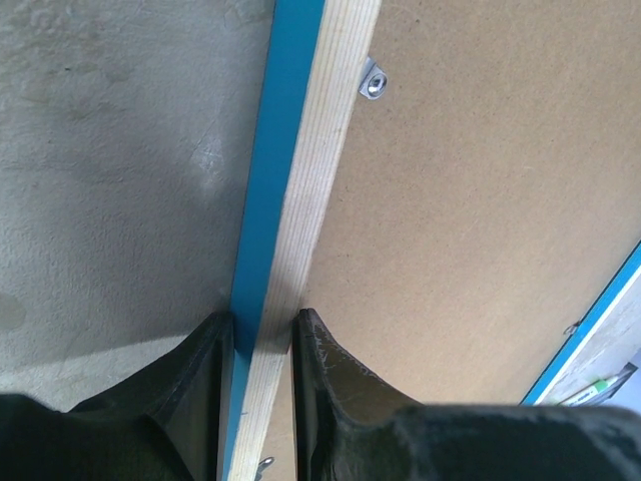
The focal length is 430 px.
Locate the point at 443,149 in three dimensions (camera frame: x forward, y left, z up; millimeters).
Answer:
(148, -41, 30)

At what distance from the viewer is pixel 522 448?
3.2 centimetres

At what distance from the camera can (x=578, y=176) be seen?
212mm

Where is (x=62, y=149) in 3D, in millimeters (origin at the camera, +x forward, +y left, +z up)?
(90, 57, 20)

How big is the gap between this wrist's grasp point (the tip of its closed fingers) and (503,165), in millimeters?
109

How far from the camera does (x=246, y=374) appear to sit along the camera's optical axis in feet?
0.48

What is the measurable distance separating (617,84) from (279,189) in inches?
6.17

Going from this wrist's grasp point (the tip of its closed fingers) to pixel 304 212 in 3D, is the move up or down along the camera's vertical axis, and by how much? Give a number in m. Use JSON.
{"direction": "up", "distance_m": 0.034}

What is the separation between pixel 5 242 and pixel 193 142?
50 mm

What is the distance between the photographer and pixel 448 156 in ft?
0.50

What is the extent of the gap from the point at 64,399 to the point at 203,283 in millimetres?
57

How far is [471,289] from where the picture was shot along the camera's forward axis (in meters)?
0.22

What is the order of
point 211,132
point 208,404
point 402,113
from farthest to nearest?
1. point 402,113
2. point 211,132
3. point 208,404

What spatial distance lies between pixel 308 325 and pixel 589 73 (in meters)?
0.14

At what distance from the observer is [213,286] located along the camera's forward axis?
13.6 centimetres

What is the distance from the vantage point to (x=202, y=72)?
98mm

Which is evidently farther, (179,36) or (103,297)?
(103,297)

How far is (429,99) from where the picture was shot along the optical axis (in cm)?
13.2

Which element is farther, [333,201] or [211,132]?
[333,201]

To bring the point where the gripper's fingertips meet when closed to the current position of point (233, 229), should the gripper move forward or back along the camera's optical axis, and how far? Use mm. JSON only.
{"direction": "back", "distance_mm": 19}

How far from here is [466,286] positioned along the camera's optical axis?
0.21 meters

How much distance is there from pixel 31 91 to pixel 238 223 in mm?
62

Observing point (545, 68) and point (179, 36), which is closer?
point (179, 36)

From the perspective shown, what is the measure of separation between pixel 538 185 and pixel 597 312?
9.03 inches

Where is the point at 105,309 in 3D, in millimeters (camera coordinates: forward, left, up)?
(118, 62, -20)

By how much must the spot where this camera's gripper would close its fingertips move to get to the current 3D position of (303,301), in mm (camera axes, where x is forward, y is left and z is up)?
(5, -14, 5)

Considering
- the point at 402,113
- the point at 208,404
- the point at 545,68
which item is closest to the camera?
the point at 208,404
